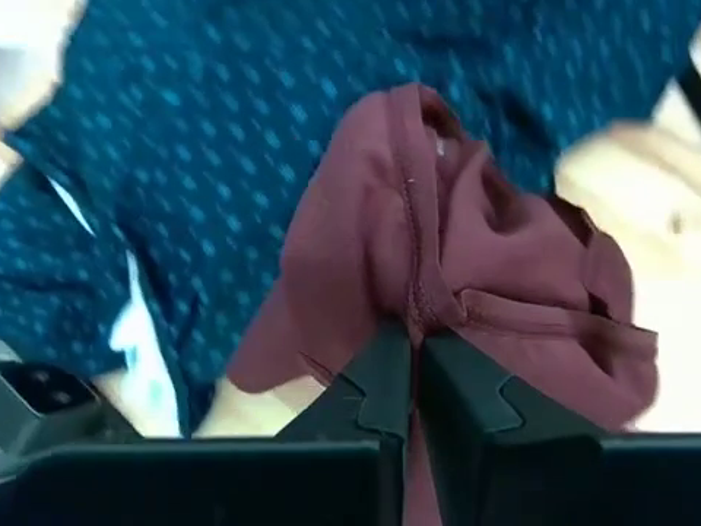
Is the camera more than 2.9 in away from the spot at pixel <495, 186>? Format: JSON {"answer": true}
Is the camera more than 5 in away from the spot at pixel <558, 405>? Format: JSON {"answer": false}
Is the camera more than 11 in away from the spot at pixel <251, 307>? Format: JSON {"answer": false}
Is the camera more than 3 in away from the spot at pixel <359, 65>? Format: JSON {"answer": true}
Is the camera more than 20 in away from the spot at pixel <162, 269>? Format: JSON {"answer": false}
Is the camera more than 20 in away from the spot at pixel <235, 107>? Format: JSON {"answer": false}
